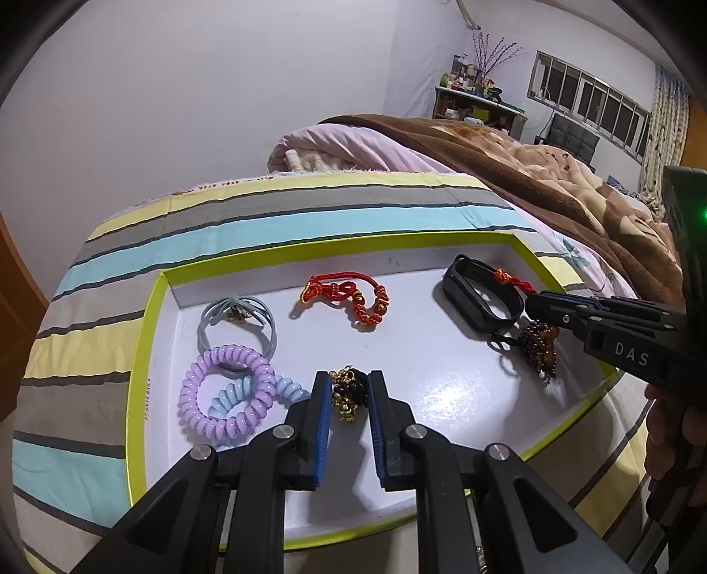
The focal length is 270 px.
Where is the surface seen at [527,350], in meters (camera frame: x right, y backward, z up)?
(0.116, -0.150, -0.028)

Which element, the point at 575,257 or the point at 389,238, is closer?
the point at 389,238

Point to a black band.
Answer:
[480,298]

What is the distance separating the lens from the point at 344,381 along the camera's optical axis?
132mm

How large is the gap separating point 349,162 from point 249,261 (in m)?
0.451

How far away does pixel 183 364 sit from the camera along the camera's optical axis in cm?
13.7

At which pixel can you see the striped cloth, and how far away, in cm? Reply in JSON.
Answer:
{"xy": [287, 217], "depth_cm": 24.6}

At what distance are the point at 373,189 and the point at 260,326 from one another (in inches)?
8.72

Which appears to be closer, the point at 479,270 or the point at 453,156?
the point at 479,270

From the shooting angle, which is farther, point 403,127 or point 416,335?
point 403,127

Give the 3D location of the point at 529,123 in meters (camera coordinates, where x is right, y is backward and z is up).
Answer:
(1.562, -1.575, 1.621)

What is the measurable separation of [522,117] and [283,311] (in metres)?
2.548

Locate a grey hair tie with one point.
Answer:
[241,314]

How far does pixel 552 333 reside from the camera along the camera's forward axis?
0.138 m

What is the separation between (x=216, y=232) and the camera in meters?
0.225

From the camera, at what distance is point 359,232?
23.8 centimetres

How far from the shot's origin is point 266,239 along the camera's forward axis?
8.73 inches

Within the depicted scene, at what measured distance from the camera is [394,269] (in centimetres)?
19.7

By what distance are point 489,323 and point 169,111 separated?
119.6 cm

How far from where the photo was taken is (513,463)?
54mm
